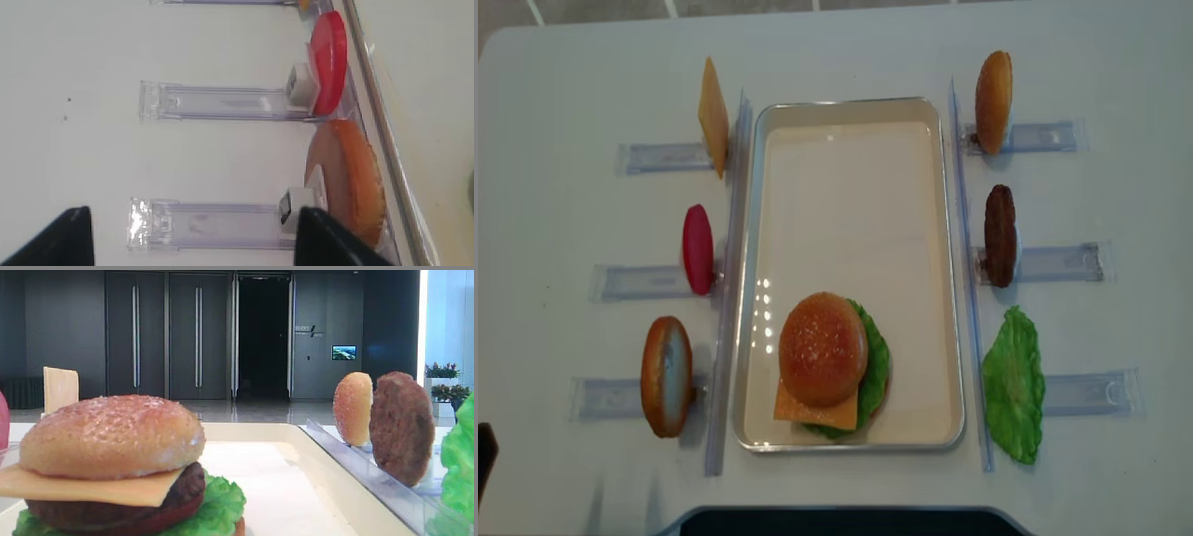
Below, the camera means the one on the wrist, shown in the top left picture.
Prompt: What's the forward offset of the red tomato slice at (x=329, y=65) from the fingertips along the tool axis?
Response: 8in

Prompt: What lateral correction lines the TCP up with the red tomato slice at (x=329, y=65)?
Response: Right 4in

